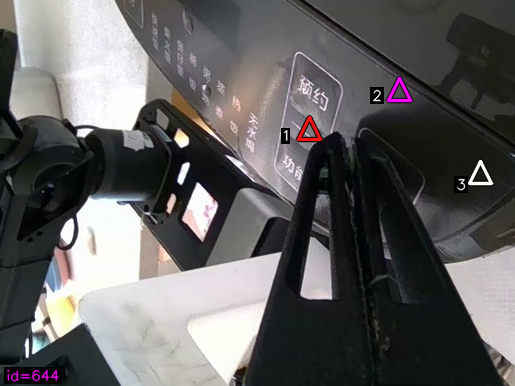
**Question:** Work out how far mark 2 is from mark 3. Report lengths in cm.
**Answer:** ~2.6cm.

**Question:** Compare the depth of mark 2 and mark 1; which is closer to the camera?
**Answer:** Mark 2.

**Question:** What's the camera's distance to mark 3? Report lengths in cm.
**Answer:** ~9.9cm.

